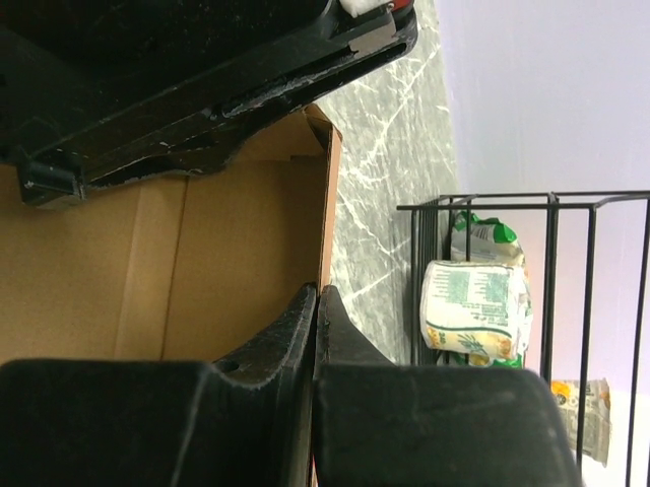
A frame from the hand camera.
Q: does the surface at (60, 227) sit closer to the lens than the surface at (499, 70) does
Reply YES or NO.
A: YES
Q: whats closer to the camera the surface at (93, 191) or the surface at (241, 253)
A: The surface at (93, 191), by the look of it.
Q: As seen in the photo, which lies farther from the camera: the surface at (389, 71) or the surface at (269, 330)?
A: My answer is the surface at (389, 71).
